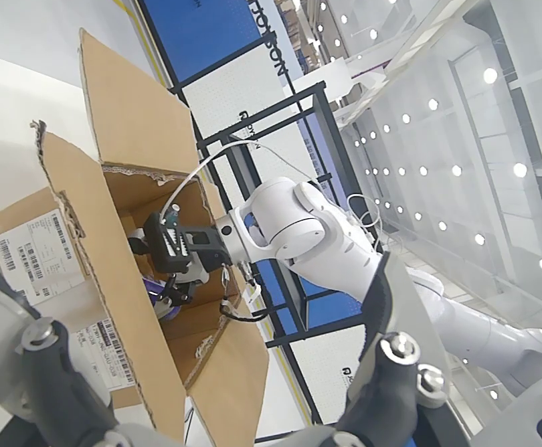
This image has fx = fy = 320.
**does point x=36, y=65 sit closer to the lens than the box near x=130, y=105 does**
Nope.

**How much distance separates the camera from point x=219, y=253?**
That's 40.4 centimeters.

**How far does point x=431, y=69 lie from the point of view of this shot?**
The depth is 526.1 centimeters.

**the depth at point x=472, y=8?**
About 452.2 centimeters from the camera.

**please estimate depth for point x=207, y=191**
Its depth is about 58.8 centimeters.

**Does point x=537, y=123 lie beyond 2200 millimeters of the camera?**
Yep.

